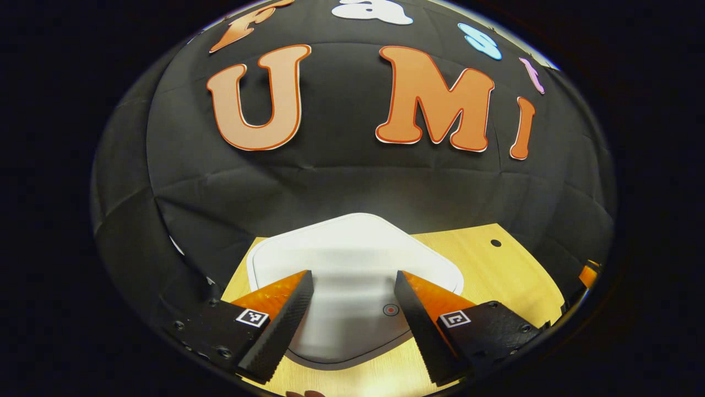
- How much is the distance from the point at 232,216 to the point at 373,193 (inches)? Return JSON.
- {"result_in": 19.1}
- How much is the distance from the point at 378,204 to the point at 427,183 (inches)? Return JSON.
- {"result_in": 6.5}
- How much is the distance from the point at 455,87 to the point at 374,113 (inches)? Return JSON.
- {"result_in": 9.8}
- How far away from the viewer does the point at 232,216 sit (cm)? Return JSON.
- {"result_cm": 51.0}
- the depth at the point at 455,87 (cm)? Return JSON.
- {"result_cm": 30.2}
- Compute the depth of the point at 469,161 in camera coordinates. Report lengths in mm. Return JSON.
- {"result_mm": 444}
